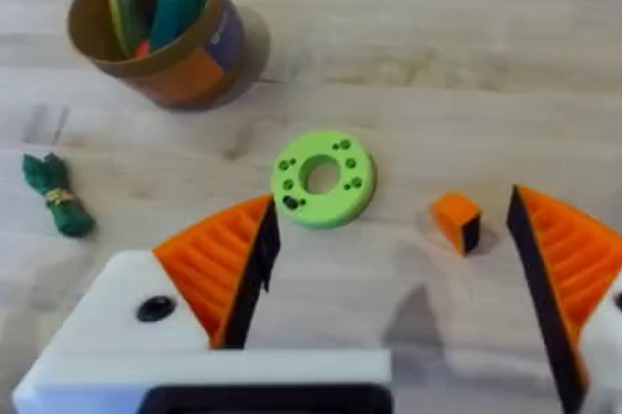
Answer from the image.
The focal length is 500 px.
<question>Hey, how wide's the green disc, in mm?</question>
<answer>91 millimeters</answer>
